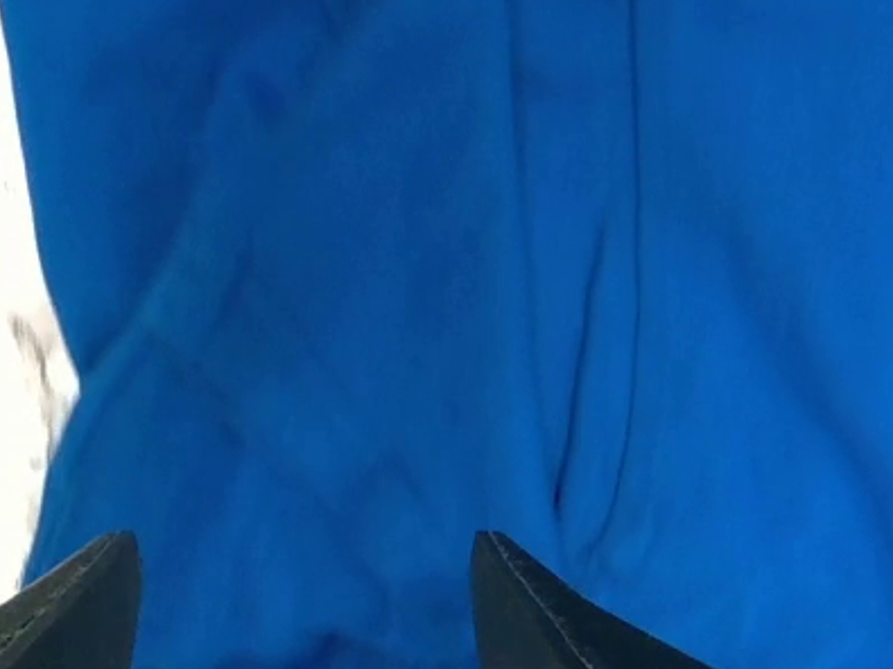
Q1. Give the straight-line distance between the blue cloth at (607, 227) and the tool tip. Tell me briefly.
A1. Approximately 10.2 centimeters.

